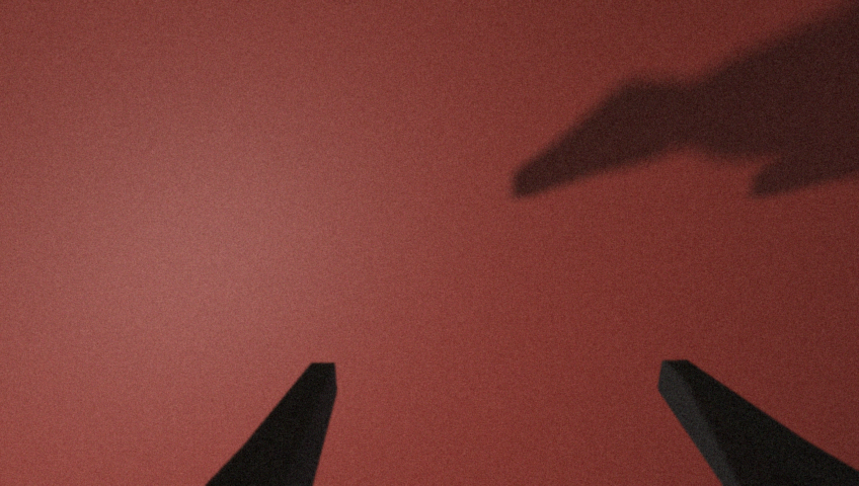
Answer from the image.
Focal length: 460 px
Measured only along the gripper's pointing direction, how far away from the fingertips is the point at (228, 133) (inches)? Answer in JSON. -> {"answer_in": 3.6}
Should the hand be moved left or right to match up with the point at (228, 133)? Answer in JSON. -> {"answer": "left"}
From the fingertips, how far forward (along the gripper axis) is the point at (625, 311) (inches)? Answer in JSON. -> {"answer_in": 3.5}
Left of the end effector or right of it, where's the point at (625, 311)? Answer in JSON. -> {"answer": "right"}
